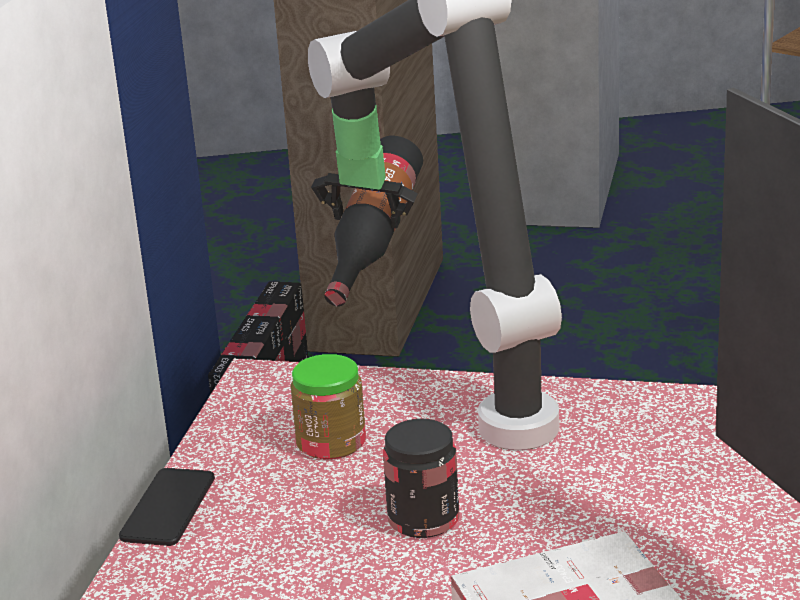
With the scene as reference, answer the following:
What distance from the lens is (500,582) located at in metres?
1.632

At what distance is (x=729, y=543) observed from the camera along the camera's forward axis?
1.758 meters

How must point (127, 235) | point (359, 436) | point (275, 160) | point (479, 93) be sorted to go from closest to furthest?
1. point (479, 93)
2. point (359, 436)
3. point (127, 235)
4. point (275, 160)

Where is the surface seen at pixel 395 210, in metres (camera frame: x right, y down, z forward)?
(-0.006, -0.123, 2.227)

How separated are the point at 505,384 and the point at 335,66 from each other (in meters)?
0.455

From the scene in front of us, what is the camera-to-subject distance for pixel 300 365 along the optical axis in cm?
195.8

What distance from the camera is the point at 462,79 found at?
183.6 centimetres

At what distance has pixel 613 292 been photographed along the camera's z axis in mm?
3900

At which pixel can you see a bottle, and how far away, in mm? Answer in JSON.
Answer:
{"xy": [370, 219], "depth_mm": 2230}

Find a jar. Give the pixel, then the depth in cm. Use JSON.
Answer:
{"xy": [328, 406], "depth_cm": 191.9}

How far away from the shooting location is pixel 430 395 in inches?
82.00

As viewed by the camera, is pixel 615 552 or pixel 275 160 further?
pixel 275 160

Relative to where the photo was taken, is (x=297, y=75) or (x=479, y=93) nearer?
(x=479, y=93)

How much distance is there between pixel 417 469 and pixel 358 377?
22.5 cm

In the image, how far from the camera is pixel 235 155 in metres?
4.864

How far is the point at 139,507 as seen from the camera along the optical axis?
1874mm

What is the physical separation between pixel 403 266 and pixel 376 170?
1496mm

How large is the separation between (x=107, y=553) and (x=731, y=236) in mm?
973

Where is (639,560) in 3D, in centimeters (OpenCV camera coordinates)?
(24.4, 26.6, 165.1)
